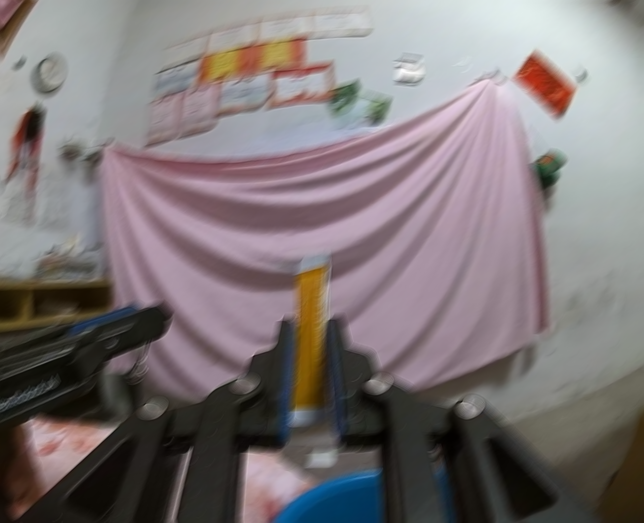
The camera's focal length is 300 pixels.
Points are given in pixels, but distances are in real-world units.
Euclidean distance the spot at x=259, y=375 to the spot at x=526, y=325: 45.8 inches.
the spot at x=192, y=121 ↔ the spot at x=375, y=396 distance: 56.5 inches.
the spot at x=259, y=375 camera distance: 3.5 inches.
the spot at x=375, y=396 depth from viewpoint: 3.0 inches.
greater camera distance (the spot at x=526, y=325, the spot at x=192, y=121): The spot at x=192, y=121.
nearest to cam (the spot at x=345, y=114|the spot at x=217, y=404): The spot at x=217, y=404.
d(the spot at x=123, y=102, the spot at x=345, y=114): 49.2 inches.
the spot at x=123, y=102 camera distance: 48.7 inches.
